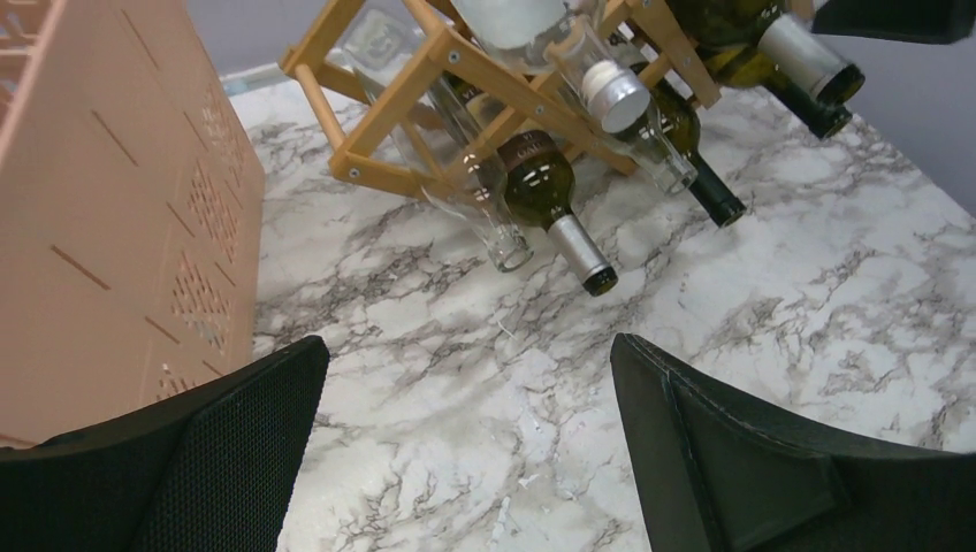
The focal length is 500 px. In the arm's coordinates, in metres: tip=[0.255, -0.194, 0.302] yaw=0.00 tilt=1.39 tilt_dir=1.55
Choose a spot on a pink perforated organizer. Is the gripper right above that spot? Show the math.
Pink perforated organizer: at (134, 173)
Where the gripper would land: (451, 485)
Offset right in the image ≈ -0.186 m
Offset up in the image ≈ 0.136 m
Image right, in the arm's axes = (cos(yaw), sin(yaw)) = (cos(0.00), sin(0.00)) = (1.000, 0.000)
Image up, in the arm's axes = (-sin(yaw), cos(yaw)) = (0.000, 1.000)
Move = offset right · image right + offset up · image up = -0.186 · (1.000, 0.000) + 0.136 · (0.000, 1.000) = (-0.186, 0.136) m
New position = tip + move = (0.255, -0.194) + (-0.186, 0.136) = (0.069, -0.058) m
Length of the move = √((-0.186)² + 0.136²) = 0.230 m
Lined up (within 0.02 m)? 0.230 ≥ 0.02, so no
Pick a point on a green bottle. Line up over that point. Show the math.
Green bottle: at (740, 68)
Where the gripper would land: (451, 485)
Offset right in the image ≈ 0.252 m
Offset up in the image ≈ 0.335 m
Image right, in the arm's axes = (cos(yaw), sin(yaw)) = (cos(0.00), sin(0.00)) = (1.000, 0.000)
Image up, in the arm's axes = (-sin(yaw), cos(yaw)) = (0.000, 1.000)
Move = offset right · image right + offset up · image up = 0.252 · (1.000, 0.000) + 0.335 · (0.000, 1.000) = (0.252, 0.335) m
New position = tip + move = (0.255, -0.194) + (0.252, 0.335) = (0.507, 0.141) m
Length of the move = √(0.252² + 0.335²) = 0.419 m
Lined up to begin with (within 0.02 m)? 0.419 ≥ 0.02, so no
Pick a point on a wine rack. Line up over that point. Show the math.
Wine rack: at (449, 52)
Where the gripper would land: (451, 485)
Offset right in the image ≈ -0.012 m
Offset up in the image ≈ 0.214 m
Image right, in the arm's axes = (cos(yaw), sin(yaw)) = (cos(0.00), sin(0.00)) = (1.000, 0.000)
Image up, in the arm's axes = (-sin(yaw), cos(yaw)) = (0.000, 1.000)
Move = offset right · image right + offset up · image up = -0.012 · (1.000, 0.000) + 0.214 · (0.000, 1.000) = (-0.012, 0.214) m
New position = tip + move = (0.255, -0.194) + (-0.012, 0.214) = (0.243, 0.020) m
Length of the move = √((-0.012)² + 0.214²) = 0.214 m
Lined up to begin with (within 0.02 m)? 0.214 ≥ 0.02, so no
